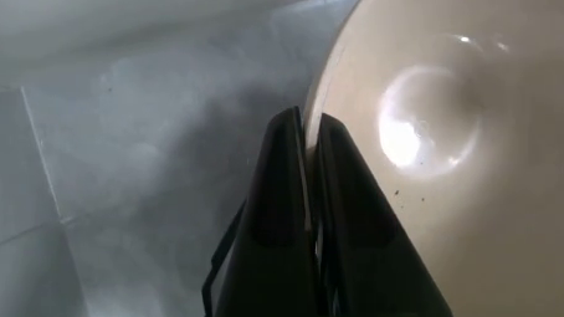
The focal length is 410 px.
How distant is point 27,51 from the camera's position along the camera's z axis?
44.4cm

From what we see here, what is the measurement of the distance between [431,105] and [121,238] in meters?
0.643

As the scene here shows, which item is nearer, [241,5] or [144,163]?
[241,5]

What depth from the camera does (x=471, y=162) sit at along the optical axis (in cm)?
17.0

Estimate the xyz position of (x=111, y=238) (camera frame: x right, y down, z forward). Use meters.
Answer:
(-0.290, 0.135, 0.689)

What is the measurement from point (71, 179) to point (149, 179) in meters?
0.127

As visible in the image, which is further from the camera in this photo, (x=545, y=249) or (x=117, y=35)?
(x=117, y=35)

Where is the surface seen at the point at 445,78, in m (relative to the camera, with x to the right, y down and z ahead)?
(0.066, -0.032, 0.163)

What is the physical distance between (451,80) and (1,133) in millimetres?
626

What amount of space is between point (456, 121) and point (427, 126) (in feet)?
0.041

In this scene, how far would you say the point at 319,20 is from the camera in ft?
2.367

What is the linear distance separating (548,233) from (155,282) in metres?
0.657

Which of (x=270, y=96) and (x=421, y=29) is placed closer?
(x=421, y=29)

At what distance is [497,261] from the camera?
0.157m

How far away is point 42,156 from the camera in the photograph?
2.178ft

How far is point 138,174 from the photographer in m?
0.689

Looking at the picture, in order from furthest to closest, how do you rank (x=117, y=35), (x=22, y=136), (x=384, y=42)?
1. (x=22, y=136)
2. (x=117, y=35)
3. (x=384, y=42)

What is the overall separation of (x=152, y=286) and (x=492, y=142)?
0.656 m

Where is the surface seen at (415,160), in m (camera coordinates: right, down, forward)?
(0.055, 0.001, 0.168)

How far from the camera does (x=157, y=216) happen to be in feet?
2.290

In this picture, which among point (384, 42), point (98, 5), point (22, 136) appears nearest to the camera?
point (384, 42)

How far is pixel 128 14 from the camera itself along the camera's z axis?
0.428 metres

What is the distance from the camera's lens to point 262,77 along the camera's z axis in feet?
2.335
